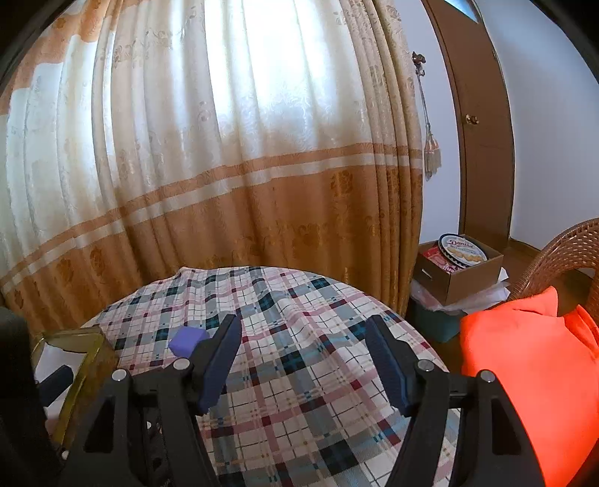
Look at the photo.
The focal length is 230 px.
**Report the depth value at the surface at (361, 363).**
roughly 18.6 cm

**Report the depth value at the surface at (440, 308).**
roughly 72.9 cm

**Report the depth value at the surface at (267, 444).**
roughly 13.4 cm

